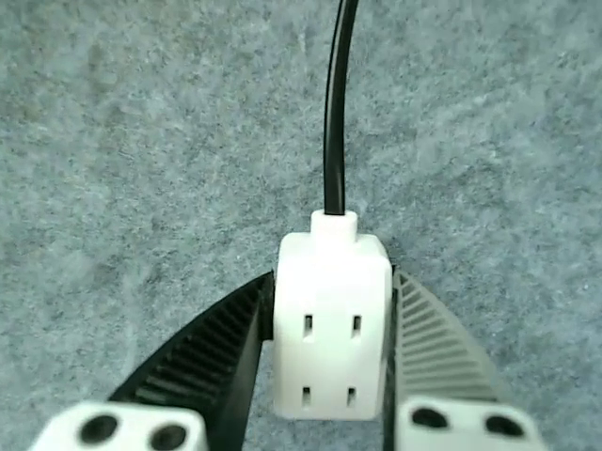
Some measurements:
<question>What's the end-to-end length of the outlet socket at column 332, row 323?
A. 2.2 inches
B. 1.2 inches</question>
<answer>A</answer>
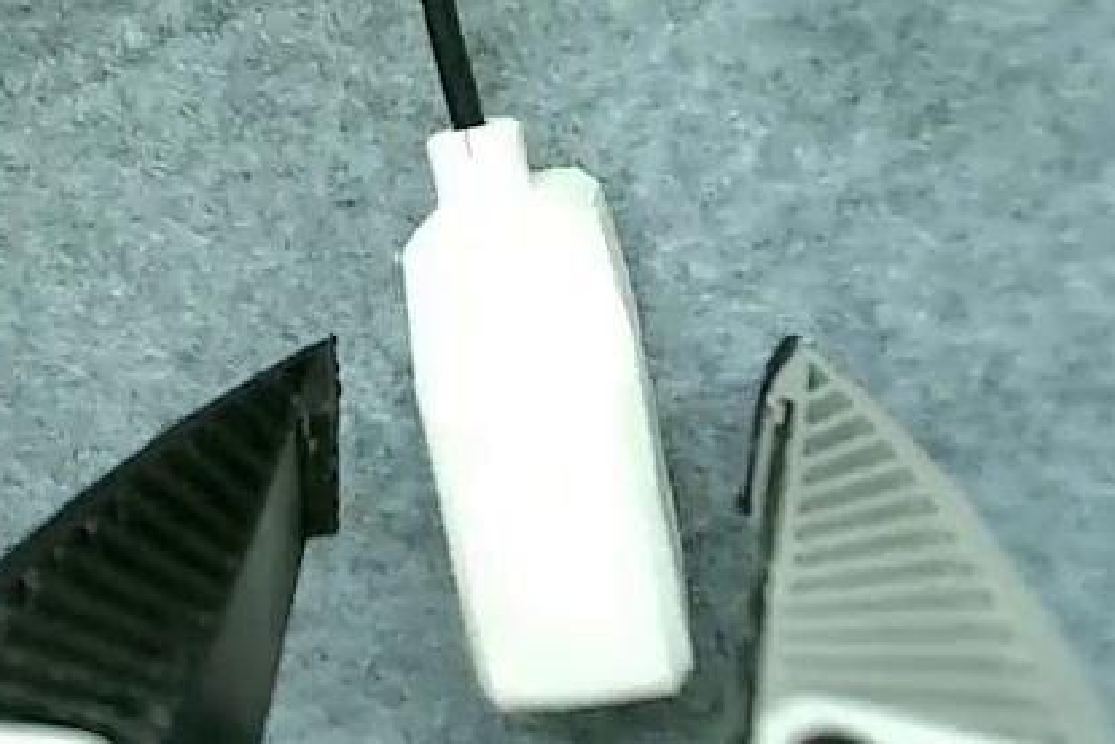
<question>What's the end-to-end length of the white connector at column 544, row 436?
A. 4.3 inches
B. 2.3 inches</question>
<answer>B</answer>
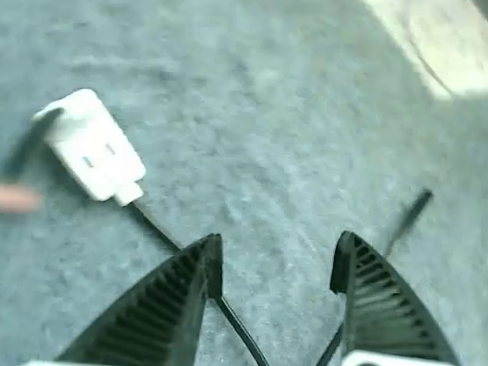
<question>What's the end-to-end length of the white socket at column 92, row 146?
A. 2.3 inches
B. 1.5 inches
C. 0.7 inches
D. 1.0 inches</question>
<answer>A</answer>
